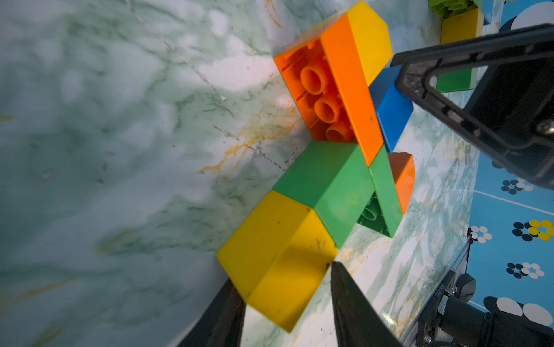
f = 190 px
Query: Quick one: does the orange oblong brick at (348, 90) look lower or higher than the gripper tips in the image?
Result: Higher
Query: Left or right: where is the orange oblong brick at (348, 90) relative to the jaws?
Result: Right
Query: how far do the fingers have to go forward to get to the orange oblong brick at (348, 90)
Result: 2.8 centimeters
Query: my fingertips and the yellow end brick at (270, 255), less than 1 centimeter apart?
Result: No
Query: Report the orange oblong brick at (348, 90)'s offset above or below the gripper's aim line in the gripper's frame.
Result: 7.6 centimeters up
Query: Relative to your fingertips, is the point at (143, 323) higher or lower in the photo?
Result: Lower
